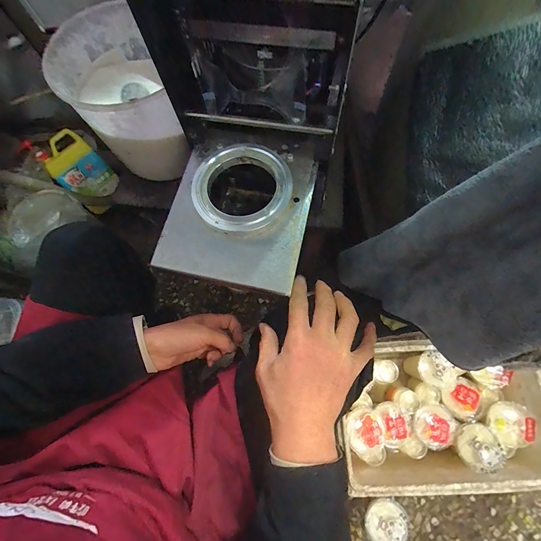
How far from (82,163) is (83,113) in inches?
21.26

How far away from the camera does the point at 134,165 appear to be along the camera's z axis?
0.48m

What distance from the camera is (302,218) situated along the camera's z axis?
361mm

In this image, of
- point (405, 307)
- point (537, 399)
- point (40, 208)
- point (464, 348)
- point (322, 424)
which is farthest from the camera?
point (40, 208)

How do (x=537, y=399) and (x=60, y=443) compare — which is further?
(x=537, y=399)

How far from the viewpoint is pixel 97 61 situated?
483 mm

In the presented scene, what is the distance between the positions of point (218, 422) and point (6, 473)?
0.25m

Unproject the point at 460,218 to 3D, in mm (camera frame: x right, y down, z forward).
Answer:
(150, -41, 224)

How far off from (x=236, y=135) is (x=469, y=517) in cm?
100.0

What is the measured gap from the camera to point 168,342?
1.236 feet

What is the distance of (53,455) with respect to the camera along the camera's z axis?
346mm

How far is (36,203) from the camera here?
77.5 centimetres

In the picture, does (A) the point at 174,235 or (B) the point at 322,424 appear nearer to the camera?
(B) the point at 322,424

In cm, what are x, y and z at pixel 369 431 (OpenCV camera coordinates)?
(21.2, 34.4, 61.2)

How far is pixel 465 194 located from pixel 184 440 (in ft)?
1.32

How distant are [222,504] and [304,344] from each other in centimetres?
22.1

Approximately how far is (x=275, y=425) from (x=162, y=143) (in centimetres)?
42.4

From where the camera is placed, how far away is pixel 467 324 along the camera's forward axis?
0.23 metres

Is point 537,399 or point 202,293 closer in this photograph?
point 537,399

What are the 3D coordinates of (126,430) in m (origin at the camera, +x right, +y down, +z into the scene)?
(-0.177, 0.196, 0.350)

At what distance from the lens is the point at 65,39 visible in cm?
43.2

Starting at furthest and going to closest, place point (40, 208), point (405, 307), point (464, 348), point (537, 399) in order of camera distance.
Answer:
1. point (40, 208)
2. point (537, 399)
3. point (405, 307)
4. point (464, 348)

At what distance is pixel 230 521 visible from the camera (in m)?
0.34
